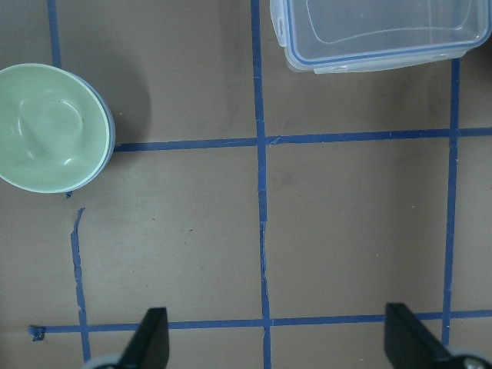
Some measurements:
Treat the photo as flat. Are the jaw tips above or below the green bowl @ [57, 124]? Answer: below
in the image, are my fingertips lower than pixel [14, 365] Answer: no
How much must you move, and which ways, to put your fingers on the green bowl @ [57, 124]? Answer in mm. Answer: 244mm to the left / 99mm up / 285mm forward
